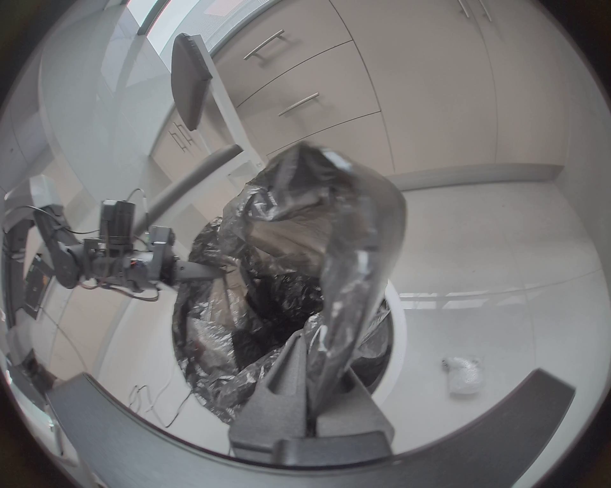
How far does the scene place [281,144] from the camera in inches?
22.05

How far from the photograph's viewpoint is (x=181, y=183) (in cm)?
28.6

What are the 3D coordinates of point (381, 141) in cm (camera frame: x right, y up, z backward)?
(24.0, 32.8, -44.7)

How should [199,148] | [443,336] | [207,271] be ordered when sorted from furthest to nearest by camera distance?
[199,148] → [443,336] → [207,271]

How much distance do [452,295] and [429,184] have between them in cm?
45.6

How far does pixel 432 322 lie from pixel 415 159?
0.487m

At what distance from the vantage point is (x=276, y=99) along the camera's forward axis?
1.406 feet

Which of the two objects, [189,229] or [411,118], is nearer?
[411,118]

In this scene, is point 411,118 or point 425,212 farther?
point 425,212

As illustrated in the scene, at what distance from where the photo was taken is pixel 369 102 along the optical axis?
1.200ft

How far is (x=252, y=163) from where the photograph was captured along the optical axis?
372 millimetres

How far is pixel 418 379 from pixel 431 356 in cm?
5.4

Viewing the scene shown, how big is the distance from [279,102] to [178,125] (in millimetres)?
553

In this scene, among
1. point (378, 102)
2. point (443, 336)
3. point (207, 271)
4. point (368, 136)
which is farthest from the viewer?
point (368, 136)

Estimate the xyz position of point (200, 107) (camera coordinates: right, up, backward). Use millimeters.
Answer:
(-317, 409, -351)

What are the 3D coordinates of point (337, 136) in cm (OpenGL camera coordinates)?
(10.4, 35.7, -48.2)

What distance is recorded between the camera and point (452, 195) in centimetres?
47.3

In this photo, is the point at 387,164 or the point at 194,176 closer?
the point at 194,176

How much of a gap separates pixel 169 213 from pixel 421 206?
29.11 inches

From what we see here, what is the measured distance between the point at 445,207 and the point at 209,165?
0.711 metres

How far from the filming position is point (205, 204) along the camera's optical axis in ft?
3.283

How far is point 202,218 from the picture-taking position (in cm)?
111.1

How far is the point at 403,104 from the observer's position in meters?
0.336
